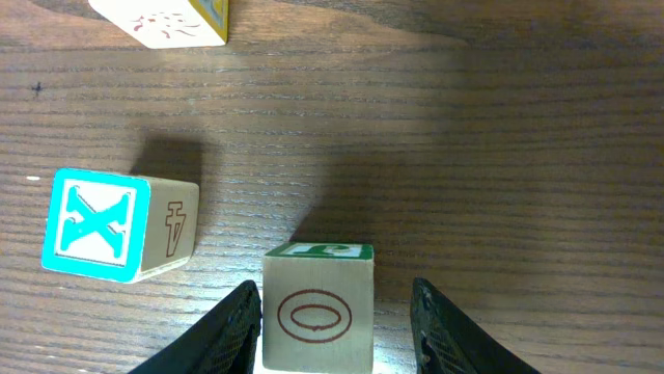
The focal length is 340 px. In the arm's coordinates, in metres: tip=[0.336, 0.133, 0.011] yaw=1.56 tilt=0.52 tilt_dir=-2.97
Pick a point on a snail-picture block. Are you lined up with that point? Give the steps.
Snail-picture block: at (316, 273)
Spot straight below the gripper: (328, 309)
Offset right in the picture ≈ -0.002 m
Offset up in the picture ≈ 0.012 m
Picture right, in the arm's axes = (cos(yaw), sin(yaw)) = (cos(1.56), sin(1.56)) = (0.011, 1.000)
Picture up, in the arm's axes = (-sin(yaw), cos(yaw)) = (-1.000, 0.011)
Move = offset right * picture right + offset up * picture up = -0.002 * (0.011, 1.000) + 0.012 * (-1.000, 0.011) = (-0.012, -0.002) m
New position = tip + move = (0.336, 0.133) + (-0.012, -0.002) = (0.324, 0.131) m
Length of the move = sqrt((-0.012)^2 + (-0.002)^2) = 0.012 m
Lined up (within 0.02 m)? 0.012 < 0.02, so yes
